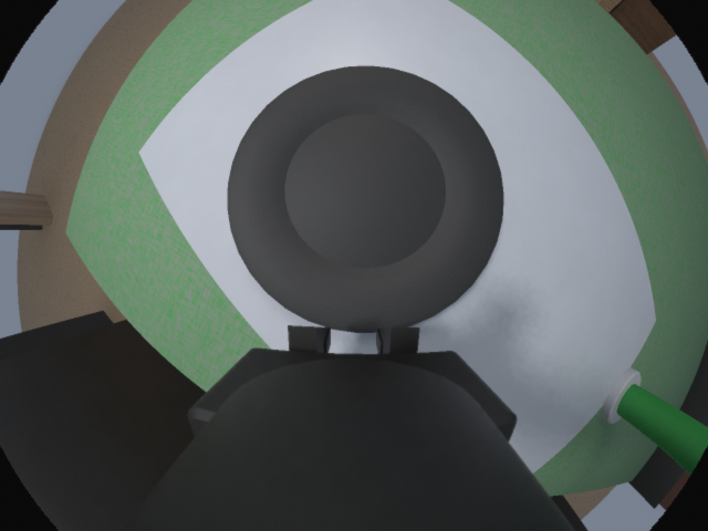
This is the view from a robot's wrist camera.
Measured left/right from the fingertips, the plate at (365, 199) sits 0.9 centimetres to the right.
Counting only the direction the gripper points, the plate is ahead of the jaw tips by 3.9 centimetres.
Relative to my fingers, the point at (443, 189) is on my right.
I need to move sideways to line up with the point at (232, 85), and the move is 12.3 centimetres to the left.
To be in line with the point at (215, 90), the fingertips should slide 14.5 centimetres to the left.
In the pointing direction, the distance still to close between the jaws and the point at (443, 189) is 3.6 centimetres.
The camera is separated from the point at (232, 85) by 18.2 centimetres.
